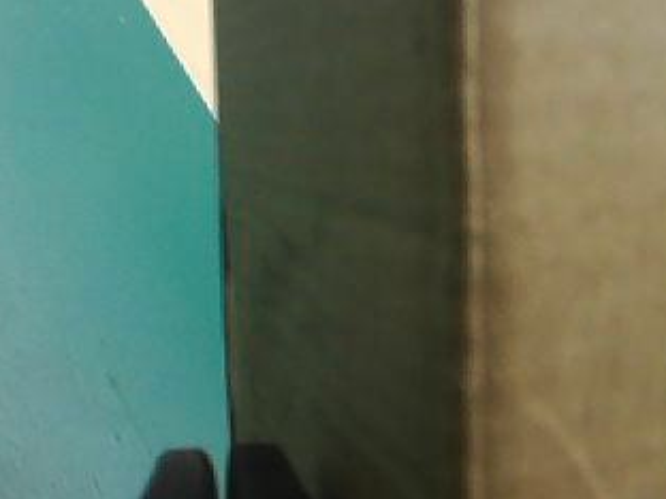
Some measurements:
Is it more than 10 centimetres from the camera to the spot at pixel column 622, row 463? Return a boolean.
false
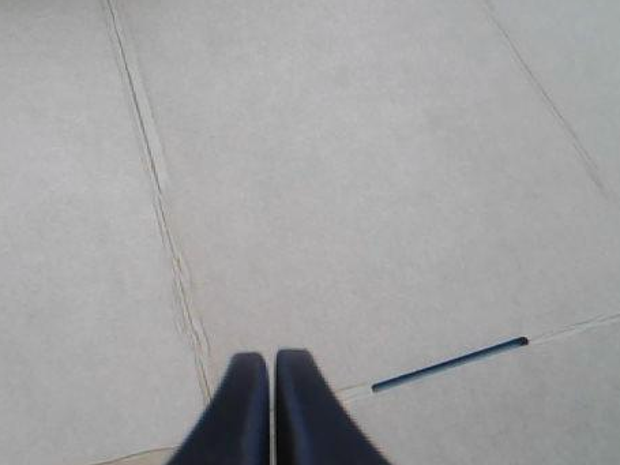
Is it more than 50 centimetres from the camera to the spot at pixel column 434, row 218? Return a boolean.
false
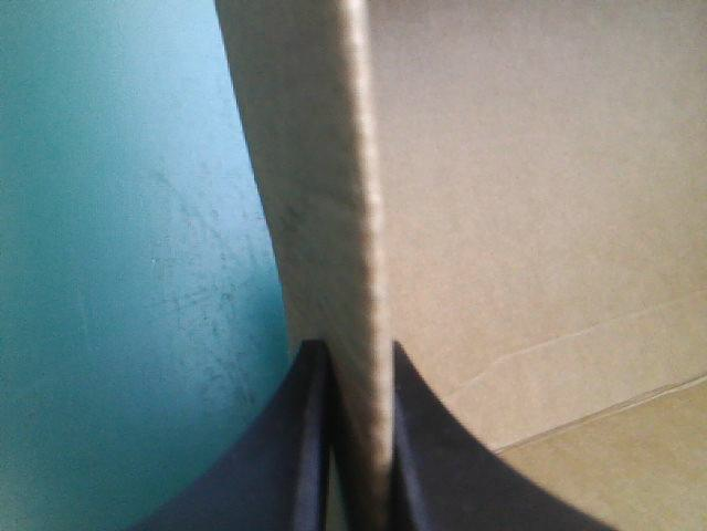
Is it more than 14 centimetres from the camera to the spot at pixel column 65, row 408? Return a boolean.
true
